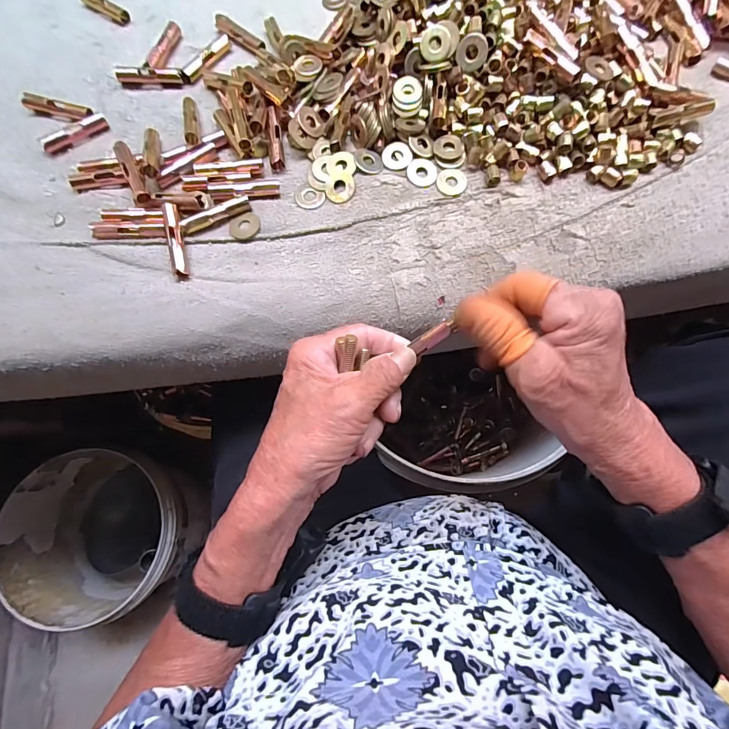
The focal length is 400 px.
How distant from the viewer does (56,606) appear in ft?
1.858

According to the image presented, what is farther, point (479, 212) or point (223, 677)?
point (479, 212)

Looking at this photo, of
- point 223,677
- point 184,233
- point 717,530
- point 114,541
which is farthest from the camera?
point 114,541

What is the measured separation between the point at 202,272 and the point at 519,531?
290 millimetres

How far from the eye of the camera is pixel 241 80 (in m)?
0.297

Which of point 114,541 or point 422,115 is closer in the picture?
point 422,115

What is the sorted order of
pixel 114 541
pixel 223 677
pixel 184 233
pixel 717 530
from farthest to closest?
pixel 114 541 > pixel 184 233 > pixel 223 677 > pixel 717 530

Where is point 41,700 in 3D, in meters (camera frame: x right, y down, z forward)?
(-0.508, 0.529, 0.626)

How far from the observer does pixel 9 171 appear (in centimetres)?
29.2

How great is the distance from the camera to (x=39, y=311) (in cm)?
25.7

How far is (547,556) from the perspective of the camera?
0.950 feet

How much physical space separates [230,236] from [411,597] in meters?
0.255

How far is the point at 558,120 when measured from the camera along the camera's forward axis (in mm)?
282

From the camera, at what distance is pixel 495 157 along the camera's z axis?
28.4 centimetres

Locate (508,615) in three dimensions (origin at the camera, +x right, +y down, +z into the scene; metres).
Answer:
(0.080, 0.139, 0.219)

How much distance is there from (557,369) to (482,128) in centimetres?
19.7

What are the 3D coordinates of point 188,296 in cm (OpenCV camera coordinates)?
(-11.5, -4.5, 26.4)

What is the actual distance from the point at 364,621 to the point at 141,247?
26.9cm

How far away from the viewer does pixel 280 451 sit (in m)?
0.209

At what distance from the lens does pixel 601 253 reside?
271 millimetres

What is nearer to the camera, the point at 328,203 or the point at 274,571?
the point at 274,571

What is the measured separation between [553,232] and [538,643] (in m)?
0.248

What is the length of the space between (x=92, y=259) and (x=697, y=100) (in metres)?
0.431
